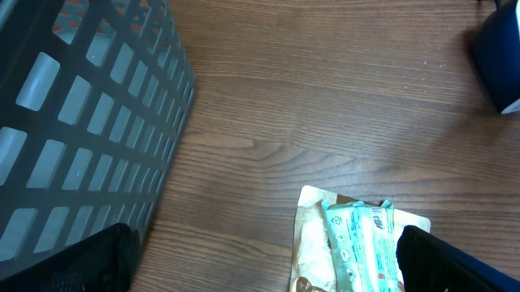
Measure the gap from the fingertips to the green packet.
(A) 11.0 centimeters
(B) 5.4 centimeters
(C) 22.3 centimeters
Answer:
(C)
